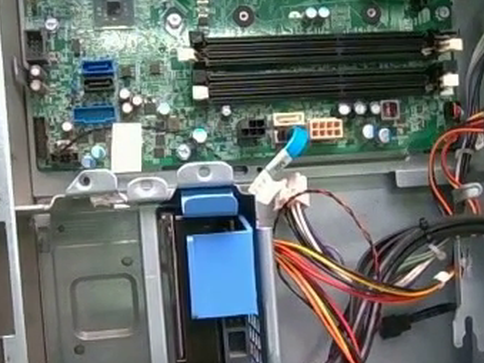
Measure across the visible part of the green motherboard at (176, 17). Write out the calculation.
Actual span ~ 24.4 cm
Edge pixels: (25, 20), (450, 14)
Span in the image = sqrt((450 - 25)**2 + (20 - 14)**2) = 425 px
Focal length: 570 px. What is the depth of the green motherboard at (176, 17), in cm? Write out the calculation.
Depth = focal length * actual span / span in the image = 570 * 24.4 / 425 = 32.7 cm
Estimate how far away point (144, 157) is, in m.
0.315
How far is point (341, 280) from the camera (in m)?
0.268
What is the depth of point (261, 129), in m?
0.312
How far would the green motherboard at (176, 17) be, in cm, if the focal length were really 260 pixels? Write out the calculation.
Depth = focal length * actual span / span in the image = 260 * 24.4 / 425 = 14.9 cm
